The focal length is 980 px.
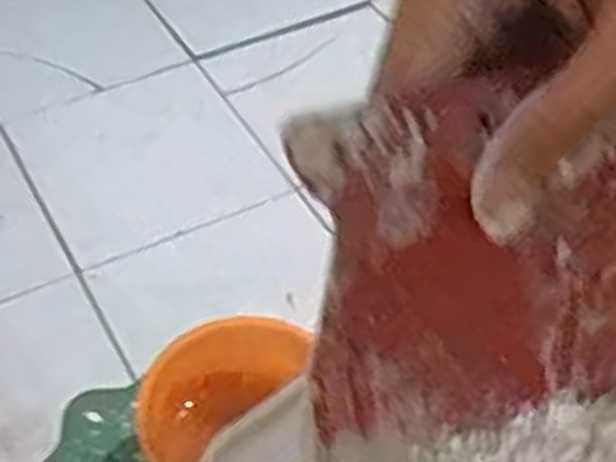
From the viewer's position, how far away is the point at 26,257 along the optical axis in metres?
1.108

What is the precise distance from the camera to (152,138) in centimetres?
126.1

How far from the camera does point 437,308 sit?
0.243m

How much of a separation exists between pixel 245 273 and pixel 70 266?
22.3cm

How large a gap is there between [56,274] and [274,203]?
0.281m

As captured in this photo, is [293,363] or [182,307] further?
[182,307]

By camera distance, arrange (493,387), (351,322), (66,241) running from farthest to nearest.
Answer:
(66,241) → (493,387) → (351,322)

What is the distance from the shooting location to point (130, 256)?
44.70 inches

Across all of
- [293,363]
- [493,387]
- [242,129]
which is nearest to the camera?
[493,387]

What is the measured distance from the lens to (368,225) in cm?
22.9

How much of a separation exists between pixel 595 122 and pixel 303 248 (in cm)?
101.2

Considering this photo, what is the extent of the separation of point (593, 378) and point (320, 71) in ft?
3.715

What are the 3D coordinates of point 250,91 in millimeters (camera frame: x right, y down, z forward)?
(-79, -189, 1325)

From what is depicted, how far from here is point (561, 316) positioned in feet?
0.856

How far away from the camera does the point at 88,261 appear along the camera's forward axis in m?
1.116

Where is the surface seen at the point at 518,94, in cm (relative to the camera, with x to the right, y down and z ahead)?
(5.1, -3.3, 24.6)

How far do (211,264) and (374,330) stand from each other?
96.5 cm

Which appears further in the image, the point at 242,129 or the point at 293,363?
the point at 242,129

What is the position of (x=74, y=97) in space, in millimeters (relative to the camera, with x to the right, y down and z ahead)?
(-313, -180, 1293)

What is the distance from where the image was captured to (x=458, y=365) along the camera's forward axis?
9.75 inches

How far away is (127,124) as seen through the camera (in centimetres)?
127.6

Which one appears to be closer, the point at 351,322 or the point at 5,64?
the point at 351,322

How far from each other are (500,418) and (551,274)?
0.039 meters
